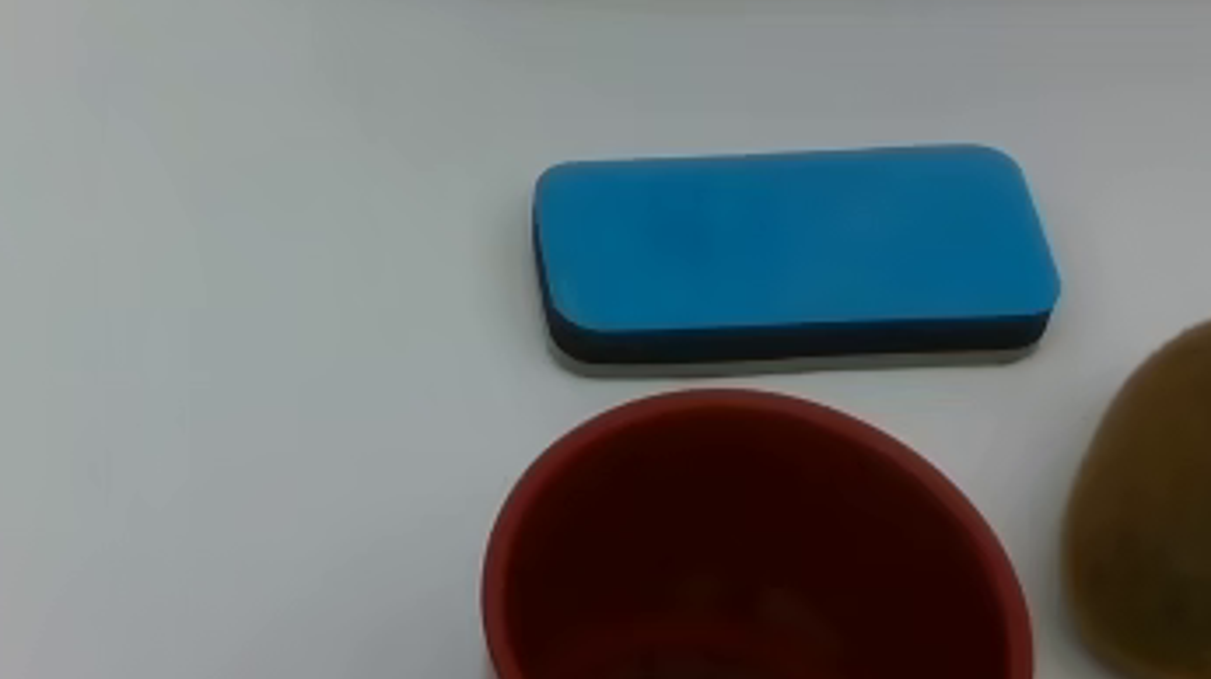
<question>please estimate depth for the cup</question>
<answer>About 39.5 centimeters.</answer>
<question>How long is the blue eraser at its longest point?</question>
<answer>11.1 centimeters.</answer>
